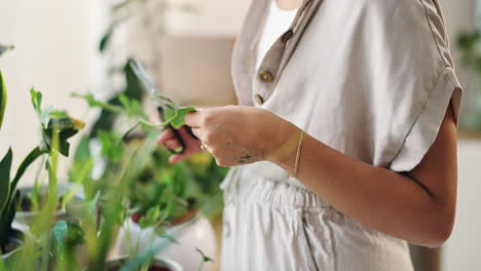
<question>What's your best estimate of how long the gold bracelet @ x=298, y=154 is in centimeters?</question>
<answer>5.8</answer>
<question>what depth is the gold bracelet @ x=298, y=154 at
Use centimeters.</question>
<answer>80.7</answer>
